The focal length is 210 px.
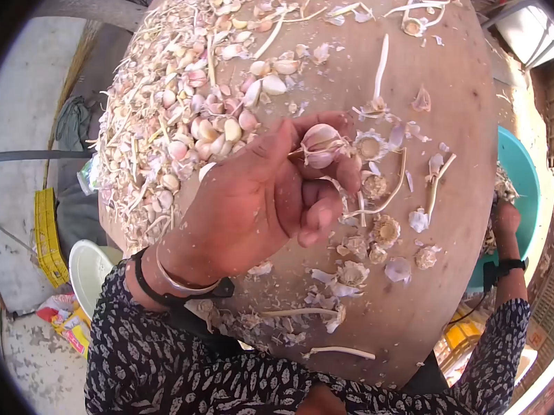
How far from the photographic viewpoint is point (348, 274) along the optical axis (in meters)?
0.187

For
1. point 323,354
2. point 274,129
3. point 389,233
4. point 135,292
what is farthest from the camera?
point 323,354

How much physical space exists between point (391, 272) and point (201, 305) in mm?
254

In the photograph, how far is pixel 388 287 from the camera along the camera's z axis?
177 millimetres

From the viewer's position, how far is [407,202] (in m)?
0.165

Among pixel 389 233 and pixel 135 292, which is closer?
pixel 389 233

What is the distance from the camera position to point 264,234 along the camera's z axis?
0.156 m

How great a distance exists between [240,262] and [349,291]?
113 mm

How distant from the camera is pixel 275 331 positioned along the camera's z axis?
23.7cm

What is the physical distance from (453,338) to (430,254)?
0.343 m

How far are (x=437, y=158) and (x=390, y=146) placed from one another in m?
0.048

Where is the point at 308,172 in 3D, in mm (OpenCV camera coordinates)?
(23, -26, 154)

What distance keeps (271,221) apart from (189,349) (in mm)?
181

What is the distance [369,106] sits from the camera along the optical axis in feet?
0.552

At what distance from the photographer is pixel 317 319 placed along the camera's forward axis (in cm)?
21.4

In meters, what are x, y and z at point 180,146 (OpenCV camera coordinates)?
(-0.129, -0.081, 0.253)

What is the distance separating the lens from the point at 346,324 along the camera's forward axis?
0.654 feet

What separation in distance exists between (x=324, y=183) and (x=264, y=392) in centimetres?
20.7

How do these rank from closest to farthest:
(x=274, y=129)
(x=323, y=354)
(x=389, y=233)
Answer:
(x=274, y=129), (x=389, y=233), (x=323, y=354)

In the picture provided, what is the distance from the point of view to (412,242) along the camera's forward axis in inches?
6.50

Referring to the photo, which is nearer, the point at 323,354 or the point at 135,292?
the point at 135,292

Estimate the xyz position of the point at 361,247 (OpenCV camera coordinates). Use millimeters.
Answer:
(77, 36, 182)

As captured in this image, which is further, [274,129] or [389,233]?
[389,233]
